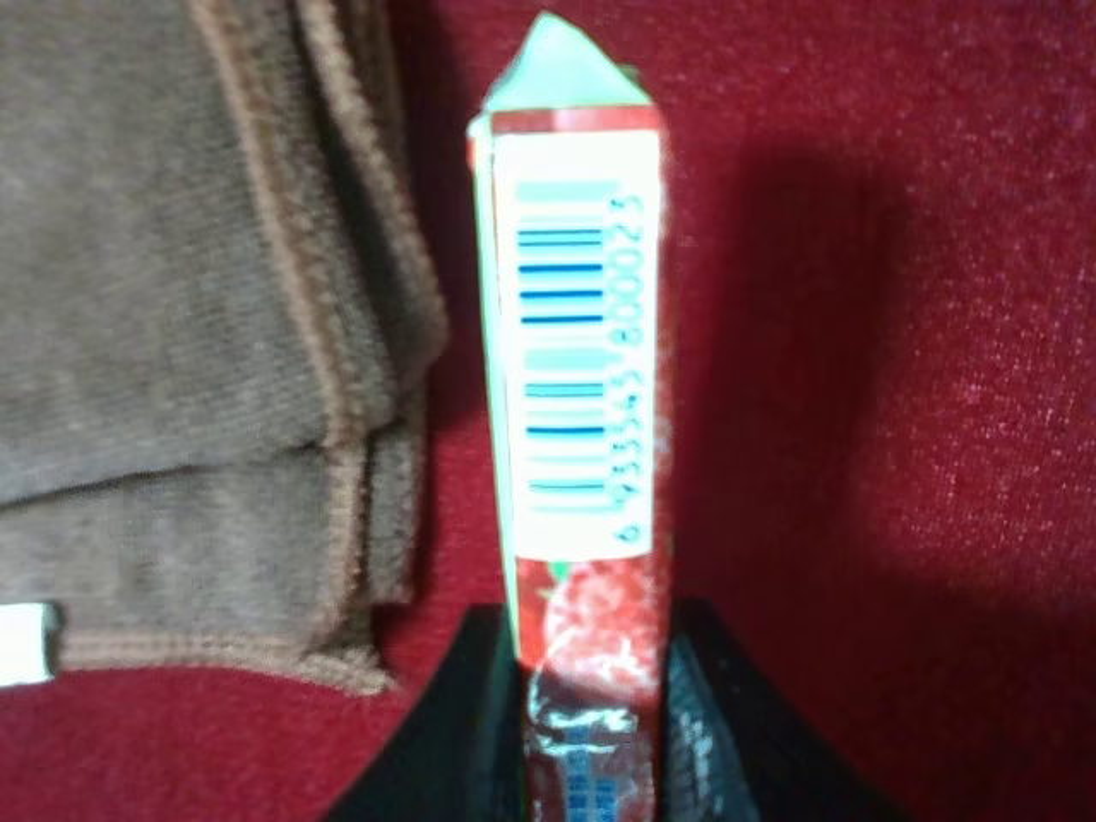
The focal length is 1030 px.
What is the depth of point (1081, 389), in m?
0.140
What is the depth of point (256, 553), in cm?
15.5
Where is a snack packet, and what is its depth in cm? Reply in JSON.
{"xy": [565, 141], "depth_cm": 7.9}
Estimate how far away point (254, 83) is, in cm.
12.4
